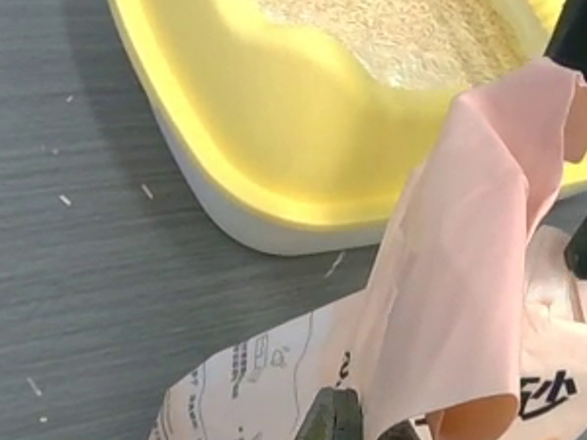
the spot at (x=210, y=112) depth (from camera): 38.9 centimetres.
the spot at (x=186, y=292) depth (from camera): 44.0 centimetres.
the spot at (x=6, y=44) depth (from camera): 50.0 centimetres.
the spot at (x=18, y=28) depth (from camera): 50.9 centimetres.
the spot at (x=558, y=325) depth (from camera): 22.6 centimetres.
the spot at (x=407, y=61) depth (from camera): 58.9 centimetres.
